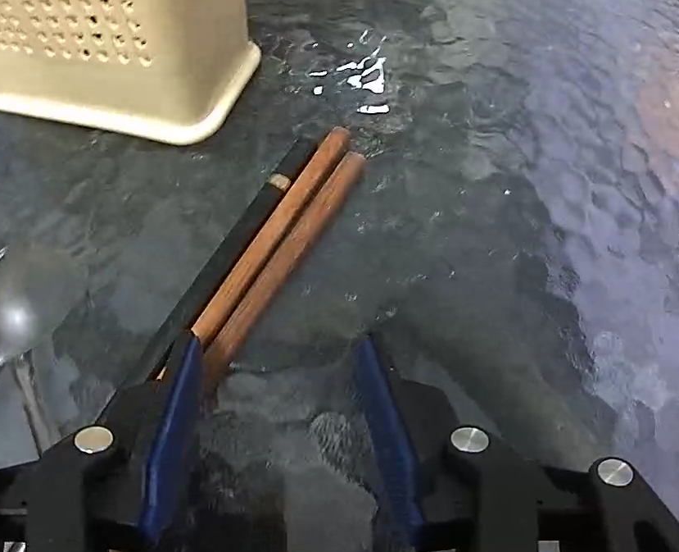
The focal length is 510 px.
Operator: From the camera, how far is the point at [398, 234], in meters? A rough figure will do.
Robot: It's about 0.16 meters away.
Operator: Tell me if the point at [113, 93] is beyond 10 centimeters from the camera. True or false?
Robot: true
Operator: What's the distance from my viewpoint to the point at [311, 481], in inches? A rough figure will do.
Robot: The camera is 5 inches from the point at [311, 481].
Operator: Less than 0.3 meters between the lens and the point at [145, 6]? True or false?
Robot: true
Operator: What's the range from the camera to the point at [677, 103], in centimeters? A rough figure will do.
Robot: The depth is 20 centimeters.
